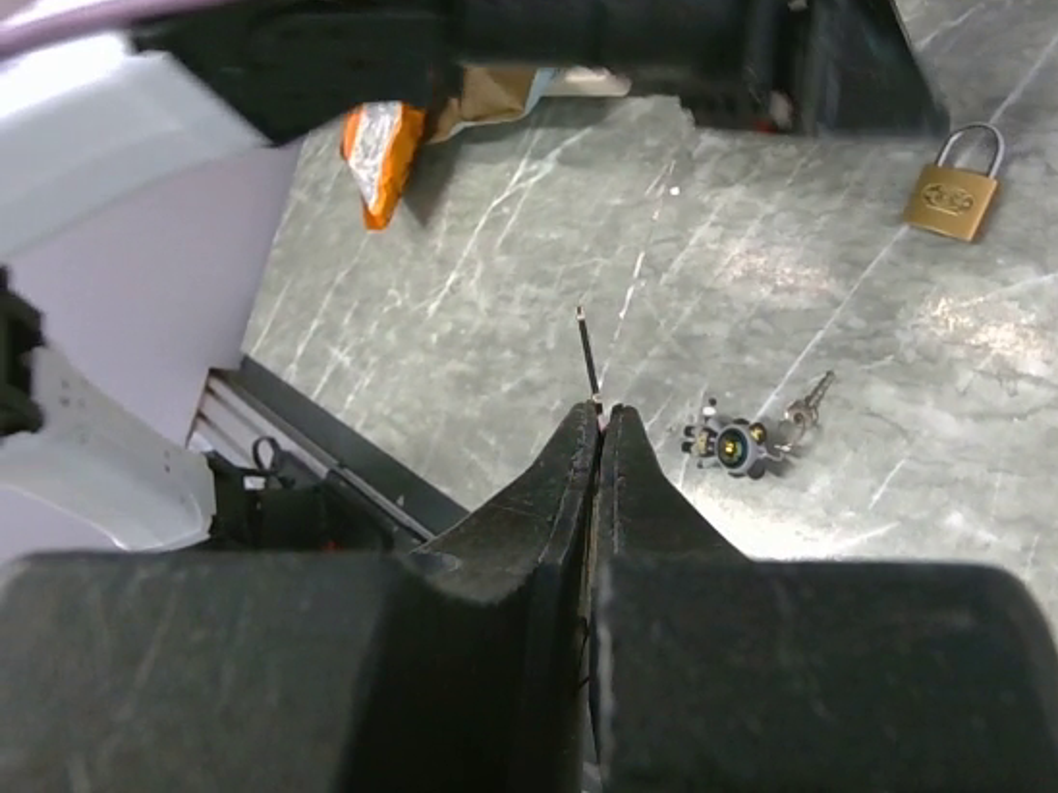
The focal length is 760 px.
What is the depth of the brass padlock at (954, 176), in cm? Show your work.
Physical size ~ 3.6 cm
Edge pixels: (929, 165), (994, 194)
Size in pixels = sqrt((994 - 929)**2 + (194 - 165)**2) = 71 px
Distance = focal length * physical size / size in pixels = 760 * 3.6 / 71 = 38.5 cm
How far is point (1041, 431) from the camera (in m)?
0.330
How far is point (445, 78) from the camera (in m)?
0.255
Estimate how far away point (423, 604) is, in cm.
3.9
